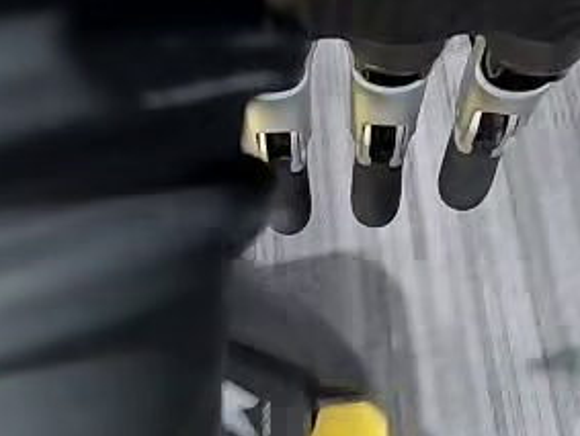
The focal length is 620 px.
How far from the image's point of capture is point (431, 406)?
580 millimetres

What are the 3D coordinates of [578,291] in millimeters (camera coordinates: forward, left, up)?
(566, -275, -70)

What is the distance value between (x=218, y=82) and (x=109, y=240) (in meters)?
0.016

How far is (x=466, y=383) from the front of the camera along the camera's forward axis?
57.5 centimetres

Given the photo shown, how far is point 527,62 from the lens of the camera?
106mm

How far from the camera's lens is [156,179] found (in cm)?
5.4

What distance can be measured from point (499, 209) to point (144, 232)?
0.615m

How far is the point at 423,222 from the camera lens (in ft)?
2.141

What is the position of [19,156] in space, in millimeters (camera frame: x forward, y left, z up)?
(47, 20, 4)

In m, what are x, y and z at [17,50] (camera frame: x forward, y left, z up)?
(0.044, 0.018, 0.011)

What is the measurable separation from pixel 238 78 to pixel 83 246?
19mm

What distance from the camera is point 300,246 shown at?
706 mm

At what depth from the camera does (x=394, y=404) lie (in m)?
0.595

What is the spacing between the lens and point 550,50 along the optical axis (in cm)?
9.9

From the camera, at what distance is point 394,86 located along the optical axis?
5.21 inches

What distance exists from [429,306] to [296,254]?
0.167 m
